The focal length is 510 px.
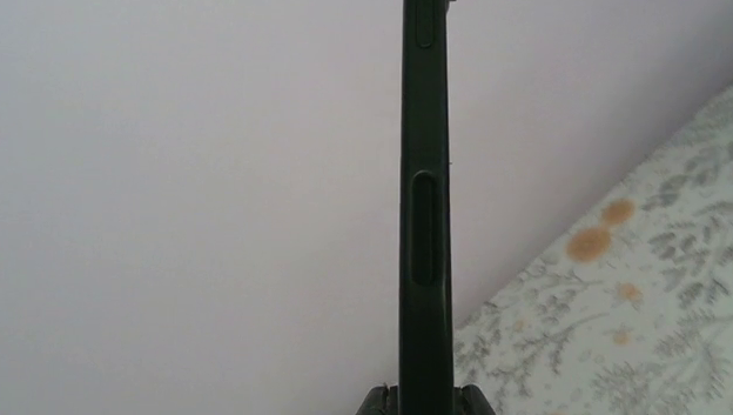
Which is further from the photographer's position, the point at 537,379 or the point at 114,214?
the point at 537,379

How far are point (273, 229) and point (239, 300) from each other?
0.064m

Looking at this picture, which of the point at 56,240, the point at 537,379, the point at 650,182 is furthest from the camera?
the point at 650,182

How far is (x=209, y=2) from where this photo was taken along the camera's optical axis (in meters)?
0.321

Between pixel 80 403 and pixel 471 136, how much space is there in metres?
0.363

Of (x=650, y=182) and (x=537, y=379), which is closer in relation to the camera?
(x=537, y=379)

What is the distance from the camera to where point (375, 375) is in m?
0.469

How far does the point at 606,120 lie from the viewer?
43.9 cm

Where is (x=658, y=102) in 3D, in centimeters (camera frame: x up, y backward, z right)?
(9.7, -44.8, 26.9)

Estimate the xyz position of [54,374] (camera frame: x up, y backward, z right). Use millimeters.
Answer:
(-121, -381, -224)

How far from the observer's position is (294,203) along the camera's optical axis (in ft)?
1.260

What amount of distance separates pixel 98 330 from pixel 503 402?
0.998ft

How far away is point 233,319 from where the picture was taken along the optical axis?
15.97 inches

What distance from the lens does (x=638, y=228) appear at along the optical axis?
410 millimetres

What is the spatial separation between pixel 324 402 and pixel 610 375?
25.1 centimetres

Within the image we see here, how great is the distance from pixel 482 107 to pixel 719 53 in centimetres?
25.1

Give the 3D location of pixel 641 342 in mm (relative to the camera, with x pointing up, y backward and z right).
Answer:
(-96, -340, 196)

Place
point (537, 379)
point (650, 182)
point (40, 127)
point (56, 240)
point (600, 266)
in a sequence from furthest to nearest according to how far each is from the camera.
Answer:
1. point (650, 182)
2. point (600, 266)
3. point (537, 379)
4. point (56, 240)
5. point (40, 127)

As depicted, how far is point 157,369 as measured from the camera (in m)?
0.403

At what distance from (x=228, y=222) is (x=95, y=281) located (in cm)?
9.6

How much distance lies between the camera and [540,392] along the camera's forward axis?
366 millimetres

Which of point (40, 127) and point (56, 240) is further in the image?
point (56, 240)

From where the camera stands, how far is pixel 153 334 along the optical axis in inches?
15.42
